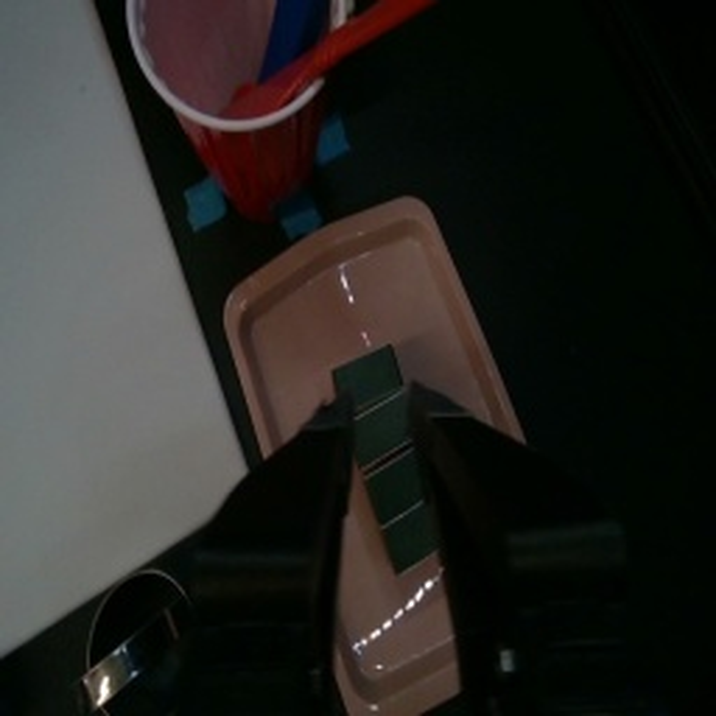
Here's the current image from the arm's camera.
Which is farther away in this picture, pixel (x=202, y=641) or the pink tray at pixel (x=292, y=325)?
The pink tray at pixel (x=292, y=325).

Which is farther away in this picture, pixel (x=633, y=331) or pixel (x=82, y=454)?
Pixel (x=633, y=331).

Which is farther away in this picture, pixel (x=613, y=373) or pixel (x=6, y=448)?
Pixel (x=613, y=373).

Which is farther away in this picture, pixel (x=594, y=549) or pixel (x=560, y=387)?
Pixel (x=560, y=387).

